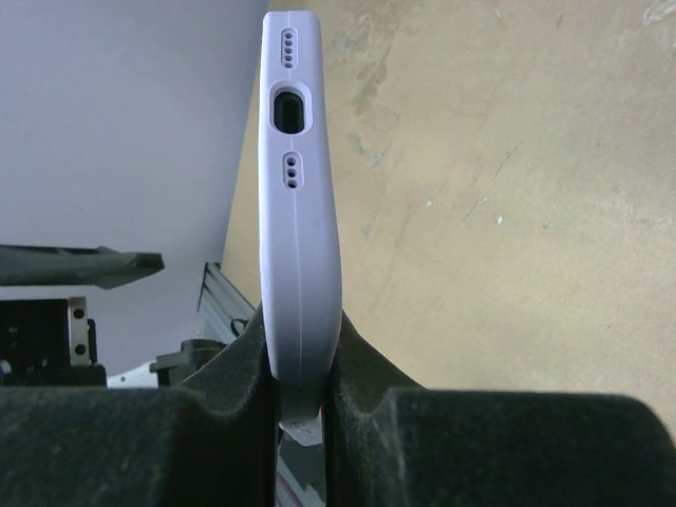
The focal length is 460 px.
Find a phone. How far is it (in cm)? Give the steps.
Position in the image: (296, 195)
Edges: (259, 221), (335, 216)
Size in the image = √((335 - 259)² + (221 - 216)²) = 76 px
Actual size ≈ 1.2 cm
Depth = focal length × actual size / size in the image = 460 × 1.2 / 76 = 7.3 cm
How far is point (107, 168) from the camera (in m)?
0.672
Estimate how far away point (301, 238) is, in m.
0.068
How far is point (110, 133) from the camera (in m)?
0.658
